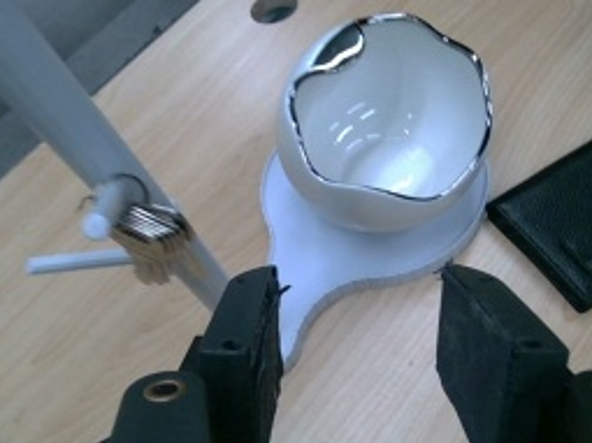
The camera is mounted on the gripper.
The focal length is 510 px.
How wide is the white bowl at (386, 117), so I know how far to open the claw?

12 centimetres

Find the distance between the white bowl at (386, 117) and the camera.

37 centimetres

